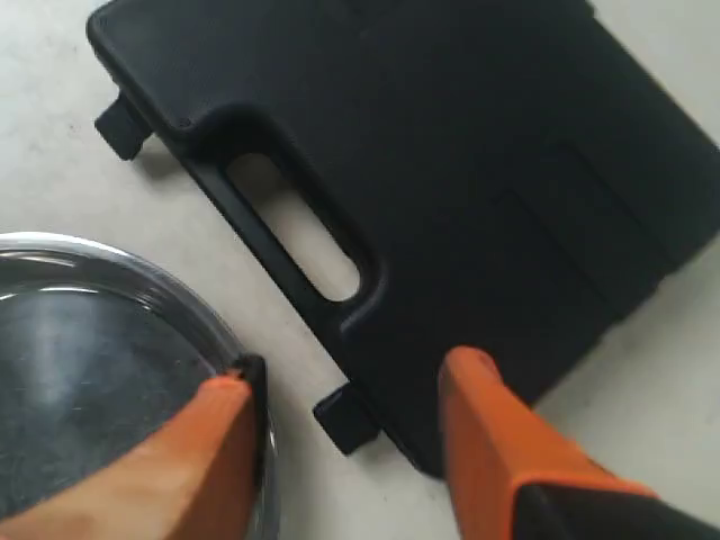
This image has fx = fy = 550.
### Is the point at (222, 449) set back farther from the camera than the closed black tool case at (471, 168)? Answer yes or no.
no

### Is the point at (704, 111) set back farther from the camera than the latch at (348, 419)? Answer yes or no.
yes

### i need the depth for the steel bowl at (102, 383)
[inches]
11.2

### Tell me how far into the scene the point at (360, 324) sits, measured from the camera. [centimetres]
24.3

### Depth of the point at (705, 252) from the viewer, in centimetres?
32.1

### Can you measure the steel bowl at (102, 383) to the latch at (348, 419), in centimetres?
12.7

